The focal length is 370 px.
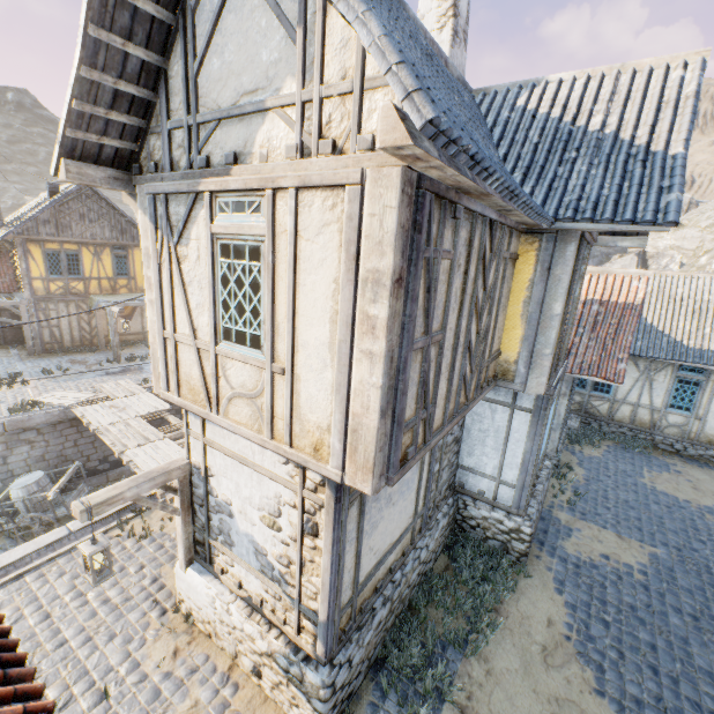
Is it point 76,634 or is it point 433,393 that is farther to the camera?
point 76,634

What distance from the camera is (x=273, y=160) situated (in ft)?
12.3

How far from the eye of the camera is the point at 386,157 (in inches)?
119

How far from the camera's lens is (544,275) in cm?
649

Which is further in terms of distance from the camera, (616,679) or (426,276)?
(616,679)

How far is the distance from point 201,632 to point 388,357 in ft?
20.3

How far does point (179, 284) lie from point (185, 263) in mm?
294

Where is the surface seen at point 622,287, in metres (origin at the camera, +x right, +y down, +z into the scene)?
(8.33, -2.19, 11.69)

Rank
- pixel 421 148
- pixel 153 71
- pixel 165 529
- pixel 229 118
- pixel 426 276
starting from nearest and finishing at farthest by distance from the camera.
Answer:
pixel 421 148 → pixel 426 276 → pixel 229 118 → pixel 153 71 → pixel 165 529

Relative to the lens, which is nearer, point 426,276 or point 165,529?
point 426,276

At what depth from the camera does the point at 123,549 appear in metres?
7.75

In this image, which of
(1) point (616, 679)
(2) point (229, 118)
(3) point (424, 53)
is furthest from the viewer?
(1) point (616, 679)

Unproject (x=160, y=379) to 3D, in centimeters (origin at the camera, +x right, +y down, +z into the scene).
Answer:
(-301, 35, 562)

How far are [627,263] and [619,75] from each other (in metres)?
41.9

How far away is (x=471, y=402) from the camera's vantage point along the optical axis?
598 centimetres

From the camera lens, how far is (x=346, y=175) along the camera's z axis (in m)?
3.13

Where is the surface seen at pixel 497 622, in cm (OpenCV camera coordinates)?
(258, 488, 679)

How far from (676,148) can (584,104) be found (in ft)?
6.71

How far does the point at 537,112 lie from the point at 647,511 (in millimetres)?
10588

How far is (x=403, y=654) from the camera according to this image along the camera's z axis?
5917mm

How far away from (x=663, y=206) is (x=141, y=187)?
288 inches

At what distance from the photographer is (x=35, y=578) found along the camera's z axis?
695 centimetres

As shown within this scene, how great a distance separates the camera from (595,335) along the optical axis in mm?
11347
